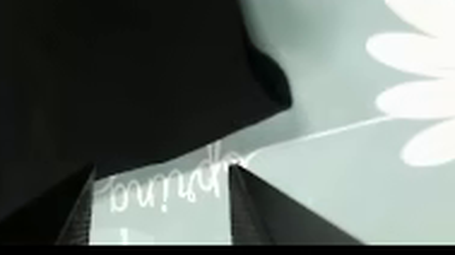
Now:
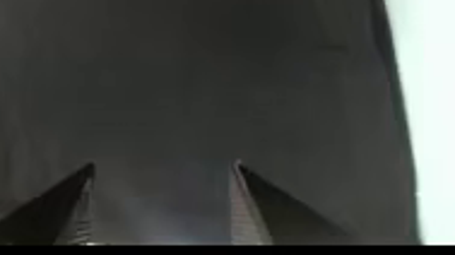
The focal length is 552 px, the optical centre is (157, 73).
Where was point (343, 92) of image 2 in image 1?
[228, 62]
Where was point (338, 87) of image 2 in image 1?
[224, 58]
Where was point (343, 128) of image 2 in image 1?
[233, 94]
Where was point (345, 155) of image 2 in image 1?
[239, 118]
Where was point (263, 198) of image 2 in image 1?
on the gripper
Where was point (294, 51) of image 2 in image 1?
[183, 31]
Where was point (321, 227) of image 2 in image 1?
on the gripper
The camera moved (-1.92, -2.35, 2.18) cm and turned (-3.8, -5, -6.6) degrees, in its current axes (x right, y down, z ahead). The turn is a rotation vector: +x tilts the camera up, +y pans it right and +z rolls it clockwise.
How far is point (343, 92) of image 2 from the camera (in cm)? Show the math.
Same point in image 1: (228, 62)
Lens distortion: small
Without the rotation = (228, 62) rotated by (3.8, 5, 6.6) degrees = (281, 36)
Shift in x = 281 - 343 = -62 px
Pixels from centre = 281 - 157 = 124 px
Depth = (focal length * move right - pixels from centre * move ahead) / shift = (552 * (-1.92) - 124 * 2.18) / (-62) = (-1059.84 - 270.32) / (-62) = -1330.16 / (-62) = 21.5 cm
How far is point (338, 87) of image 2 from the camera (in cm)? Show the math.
Same point in image 1: (224, 58)
Lens distortion: small
Without the rotation = (224, 58) rotated by (3.8, 5, 6.6) degrees = (277, 32)
Shift in x = 277 - 338 = -61 px
Pixels from centre = 277 - 157 = 120 px
Depth = (focal length * move right - pixels from centre * move ahead) / shift = (552 * (-1.92) - 120 * 2.18) / (-61) = (-1059.84 - 261.6) / (-61) = -1321.44 / (-61) = 21.7 cm
